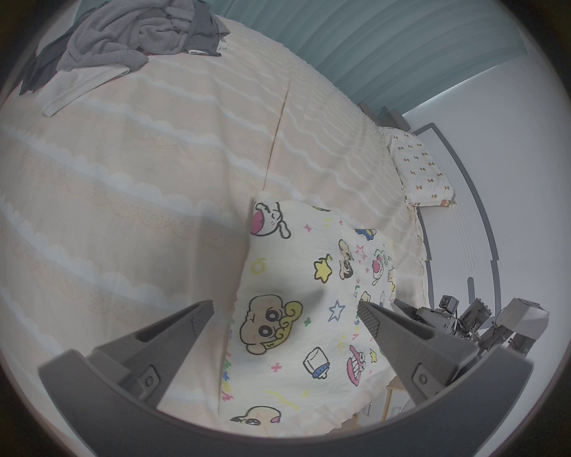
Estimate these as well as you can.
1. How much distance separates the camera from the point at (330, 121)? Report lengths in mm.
369
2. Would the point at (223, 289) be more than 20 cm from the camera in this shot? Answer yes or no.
No.
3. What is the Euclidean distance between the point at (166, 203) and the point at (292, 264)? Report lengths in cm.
11.5
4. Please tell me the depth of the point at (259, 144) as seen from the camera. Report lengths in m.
0.186
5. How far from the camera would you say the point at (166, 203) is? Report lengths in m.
0.108
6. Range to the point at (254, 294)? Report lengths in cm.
9.9
